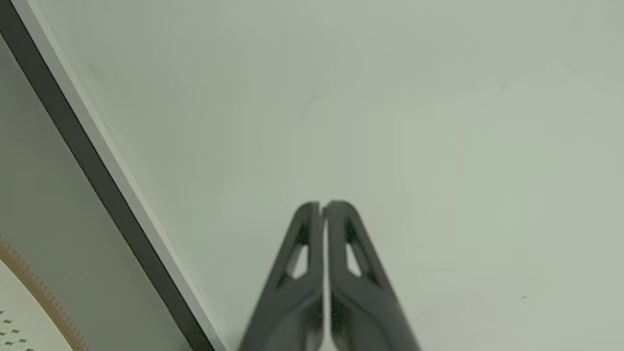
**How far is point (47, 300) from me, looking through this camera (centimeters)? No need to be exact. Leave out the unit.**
42

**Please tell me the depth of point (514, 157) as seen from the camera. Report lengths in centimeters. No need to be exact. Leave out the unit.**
62

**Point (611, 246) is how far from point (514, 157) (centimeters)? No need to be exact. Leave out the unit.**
21

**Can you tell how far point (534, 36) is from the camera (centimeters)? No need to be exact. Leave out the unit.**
55

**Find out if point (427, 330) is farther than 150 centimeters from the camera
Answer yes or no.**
No.

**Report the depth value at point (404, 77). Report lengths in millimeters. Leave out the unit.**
590

